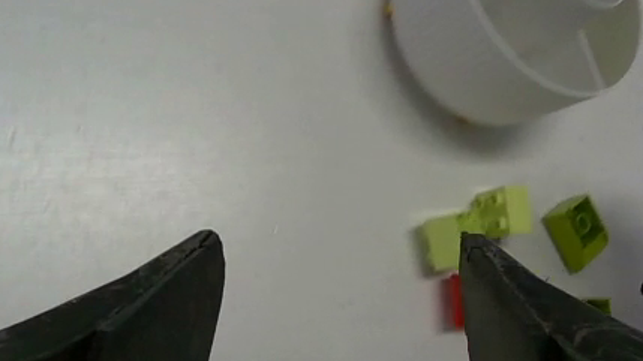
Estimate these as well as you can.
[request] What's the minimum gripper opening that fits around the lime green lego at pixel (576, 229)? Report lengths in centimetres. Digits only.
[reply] 3.8
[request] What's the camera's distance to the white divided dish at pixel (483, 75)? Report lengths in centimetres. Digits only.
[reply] 33.3
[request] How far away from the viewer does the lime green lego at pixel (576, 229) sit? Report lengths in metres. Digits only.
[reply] 0.416
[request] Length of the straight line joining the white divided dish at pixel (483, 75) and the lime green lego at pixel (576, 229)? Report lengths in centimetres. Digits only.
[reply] 15.1
